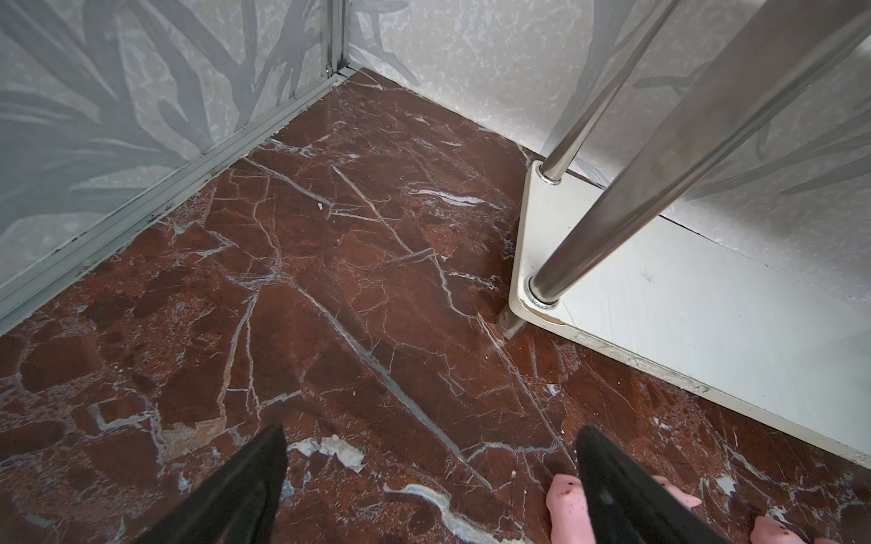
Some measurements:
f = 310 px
What distance lies between the chrome post at (560, 157) and the tips of the gripper in meters?
0.308 metres
